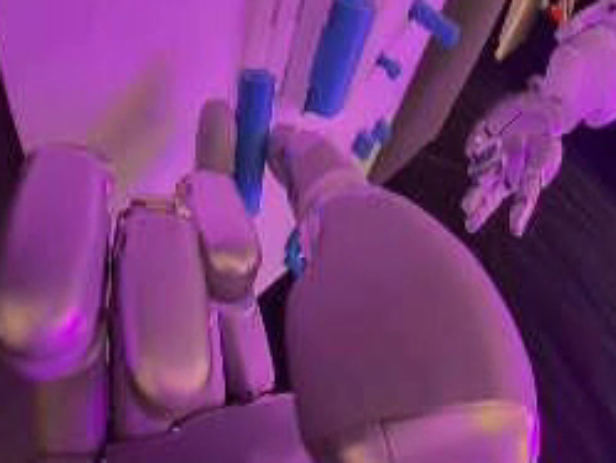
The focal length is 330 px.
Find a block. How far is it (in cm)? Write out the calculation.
Position in the image: (342, 48)
Opposite edges: (319, 44), (362, 58)
Size in pixels = sqrt((362 - 319)**2 + (58 - 44)**2) = 45 px
Physical size ~ 2.5 cm
Depth = focal length * physical size / size in pixels = 330 * 2.5 / 45 = 18.3 cm
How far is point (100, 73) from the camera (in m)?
0.111
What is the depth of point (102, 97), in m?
0.118
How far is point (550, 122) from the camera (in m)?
0.314
